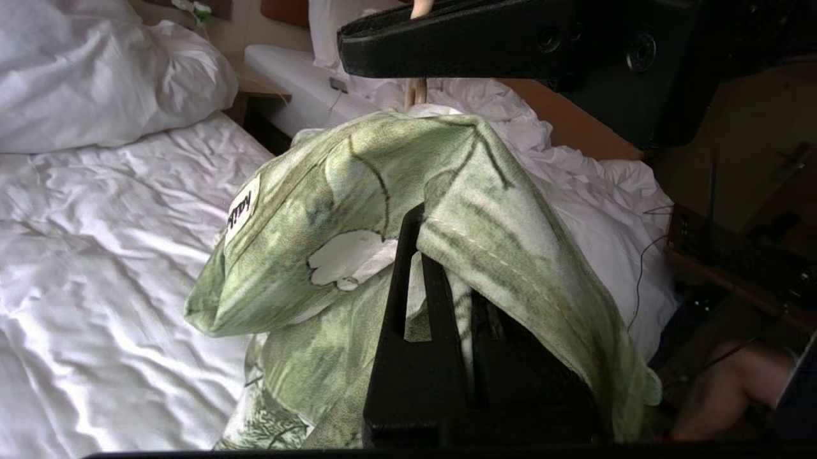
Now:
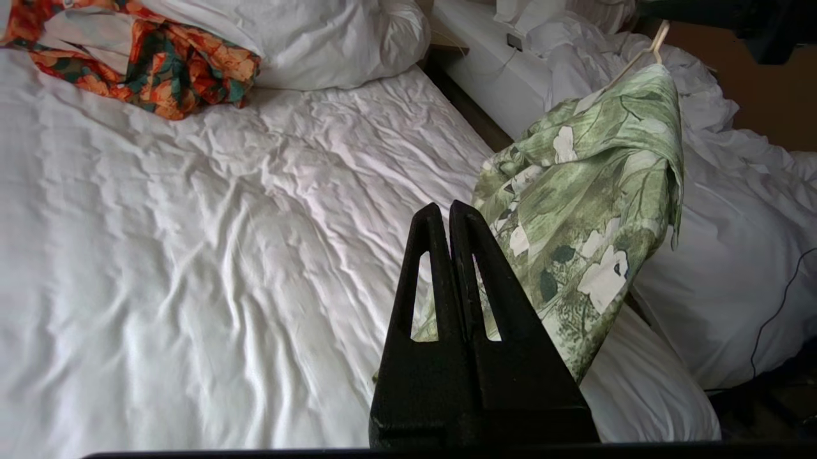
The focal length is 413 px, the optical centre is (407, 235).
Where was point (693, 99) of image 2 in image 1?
[514, 123]
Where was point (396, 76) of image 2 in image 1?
[191, 126]
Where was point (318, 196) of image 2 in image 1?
[40, 310]
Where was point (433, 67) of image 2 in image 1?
[256, 118]
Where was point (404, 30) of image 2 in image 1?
[193, 70]
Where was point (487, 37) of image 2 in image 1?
[309, 82]
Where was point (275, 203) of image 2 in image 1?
out of view
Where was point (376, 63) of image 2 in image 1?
[152, 110]
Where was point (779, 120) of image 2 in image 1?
[581, 136]
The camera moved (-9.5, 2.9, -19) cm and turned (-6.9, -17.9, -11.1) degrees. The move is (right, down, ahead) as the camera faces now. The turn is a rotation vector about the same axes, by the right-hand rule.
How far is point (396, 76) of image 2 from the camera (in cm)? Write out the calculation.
Same point in image 1: (191, 126)
Lens distortion: small
Without the rotation = (191, 126) rotated by (6.9, 17.9, 11.1) degrees = (357, 58)
Disparity in x = 357 − 396 = -39 px
Pixels from centre = 357 − 407 = -50 px
Depth = (focal length × move right − pixels from centre × move ahead) / disparity = (413 × (-9.5) − (-50) × (-19)) / (-39) = (-3923.5 − 950) / (-39) = -4873.5 / (-39) = 125.0 cm
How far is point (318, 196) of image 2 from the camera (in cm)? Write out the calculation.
Same point in image 1: (40, 310)
Lens distortion: small
Without the rotation = (40, 310) rotated by (6.9, 17.9, 11.1) degrees = (225, 203)
Disparity in x = 225 − 318 = -93 px
Pixels from centre = 225 − 407 = -182 px
Depth = (focal length × move right − pixels from centre × move ahead) / disparity = (413 × (-9.5) − (-182) × (-19)) / (-93) = (-3923.5 − 3458) / (-93) = -7381.5 / (-93) = 79.4 cm
